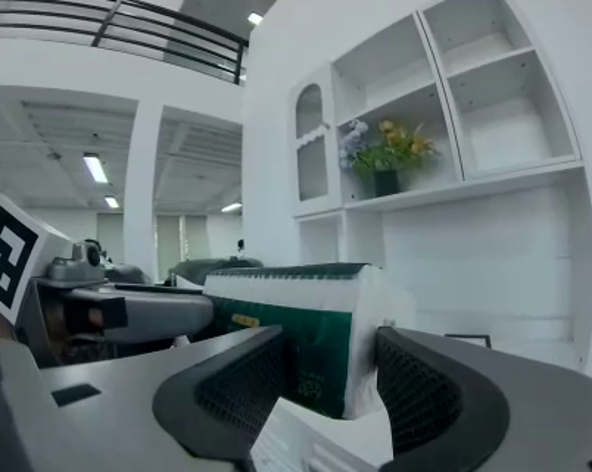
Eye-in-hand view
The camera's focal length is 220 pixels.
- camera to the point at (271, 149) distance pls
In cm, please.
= 160.5
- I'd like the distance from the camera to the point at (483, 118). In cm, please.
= 52.5
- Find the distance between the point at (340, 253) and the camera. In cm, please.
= 108.1
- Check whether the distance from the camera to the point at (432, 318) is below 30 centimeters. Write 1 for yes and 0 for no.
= 0
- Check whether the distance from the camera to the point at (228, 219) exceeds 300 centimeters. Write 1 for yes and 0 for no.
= 1
